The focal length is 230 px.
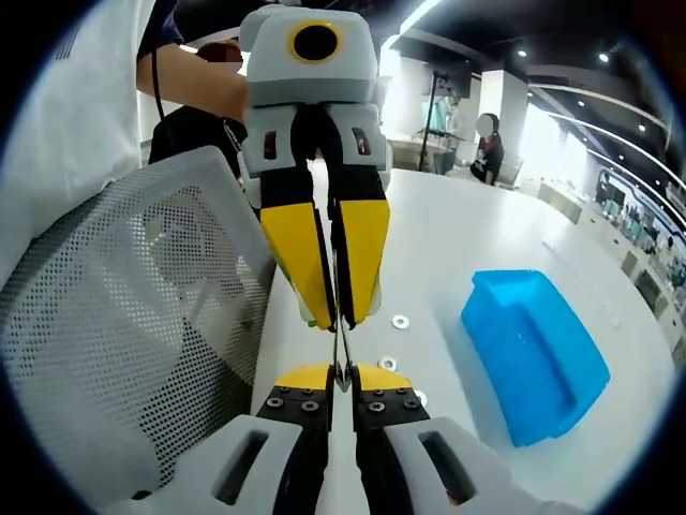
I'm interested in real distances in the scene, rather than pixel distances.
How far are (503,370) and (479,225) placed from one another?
35.1 cm

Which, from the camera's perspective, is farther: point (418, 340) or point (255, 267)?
point (255, 267)

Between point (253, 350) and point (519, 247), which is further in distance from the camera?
point (519, 247)

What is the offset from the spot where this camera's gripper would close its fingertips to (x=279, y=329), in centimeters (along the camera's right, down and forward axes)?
(-6.1, -0.3, 6.2)

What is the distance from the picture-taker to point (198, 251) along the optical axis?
0.594ft

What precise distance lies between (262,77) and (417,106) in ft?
12.30

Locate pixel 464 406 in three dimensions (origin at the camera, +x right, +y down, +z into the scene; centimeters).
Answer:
(9.4, 11.2, 13.3)

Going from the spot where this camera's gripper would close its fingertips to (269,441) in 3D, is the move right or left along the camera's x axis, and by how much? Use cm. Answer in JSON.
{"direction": "left", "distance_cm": 2.4}

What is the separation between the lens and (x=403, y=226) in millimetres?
365

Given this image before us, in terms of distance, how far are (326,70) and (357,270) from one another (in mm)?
112

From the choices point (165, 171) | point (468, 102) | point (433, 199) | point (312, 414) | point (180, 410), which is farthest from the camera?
point (468, 102)

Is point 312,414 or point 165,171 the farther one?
point 165,171

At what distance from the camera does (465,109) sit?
9.886 feet

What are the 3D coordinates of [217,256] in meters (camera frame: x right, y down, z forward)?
(-0.129, -0.006, 0.204)

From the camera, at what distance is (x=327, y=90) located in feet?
0.34

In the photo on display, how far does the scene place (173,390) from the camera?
0.380 feet

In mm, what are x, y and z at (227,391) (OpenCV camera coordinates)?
(-97, 106, 148)

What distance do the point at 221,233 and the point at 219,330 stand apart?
4.08 inches

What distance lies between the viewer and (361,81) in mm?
101

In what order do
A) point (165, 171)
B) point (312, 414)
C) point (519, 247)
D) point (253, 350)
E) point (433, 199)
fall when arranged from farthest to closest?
1. point (433, 199)
2. point (519, 247)
3. point (253, 350)
4. point (165, 171)
5. point (312, 414)

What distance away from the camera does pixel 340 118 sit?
0.11 m

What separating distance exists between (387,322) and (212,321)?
0.16 m

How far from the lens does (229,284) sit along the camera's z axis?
0.688 ft

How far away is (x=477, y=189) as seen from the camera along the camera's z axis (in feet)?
2.19

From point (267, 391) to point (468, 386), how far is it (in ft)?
0.52

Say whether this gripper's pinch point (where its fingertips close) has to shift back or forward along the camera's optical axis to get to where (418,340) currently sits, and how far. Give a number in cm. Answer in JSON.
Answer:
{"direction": "forward", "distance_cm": 6.2}

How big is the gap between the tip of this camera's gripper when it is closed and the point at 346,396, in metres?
0.04
